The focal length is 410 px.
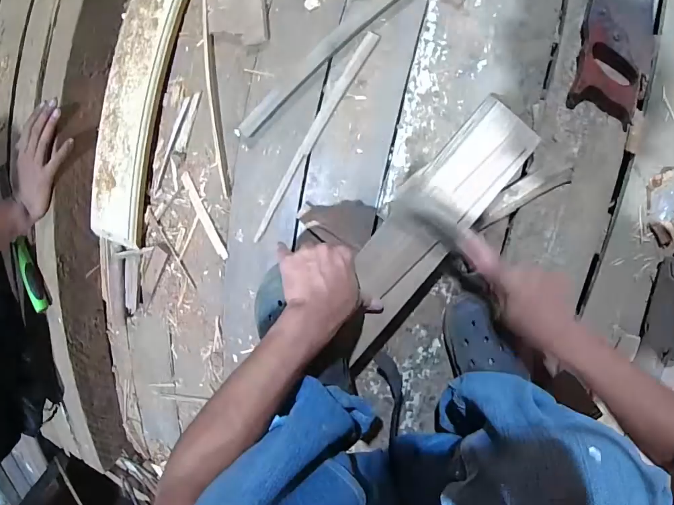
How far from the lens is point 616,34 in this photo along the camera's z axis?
1.289 feet

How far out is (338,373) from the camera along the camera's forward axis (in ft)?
1.60

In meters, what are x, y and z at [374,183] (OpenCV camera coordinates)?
(0.048, -0.091, 0.540)

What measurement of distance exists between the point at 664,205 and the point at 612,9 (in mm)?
292

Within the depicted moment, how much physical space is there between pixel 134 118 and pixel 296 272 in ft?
1.17

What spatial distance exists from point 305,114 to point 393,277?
24.3cm

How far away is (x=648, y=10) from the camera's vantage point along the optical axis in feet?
1.24

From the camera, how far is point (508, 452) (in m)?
0.20

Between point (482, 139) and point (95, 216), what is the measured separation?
0.61 metres

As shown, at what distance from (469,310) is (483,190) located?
16.5cm

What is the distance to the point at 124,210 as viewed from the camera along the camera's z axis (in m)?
0.59

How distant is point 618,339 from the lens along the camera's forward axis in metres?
0.53

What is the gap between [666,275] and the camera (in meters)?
0.45

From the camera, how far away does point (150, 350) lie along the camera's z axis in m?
0.72

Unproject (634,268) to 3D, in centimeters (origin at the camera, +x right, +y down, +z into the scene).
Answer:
(43.8, 3.1, 50.2)

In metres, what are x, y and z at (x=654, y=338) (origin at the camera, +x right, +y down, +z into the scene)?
(0.461, 0.143, 0.473)

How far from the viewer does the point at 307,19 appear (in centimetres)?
49.0

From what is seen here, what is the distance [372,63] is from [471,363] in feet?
1.37
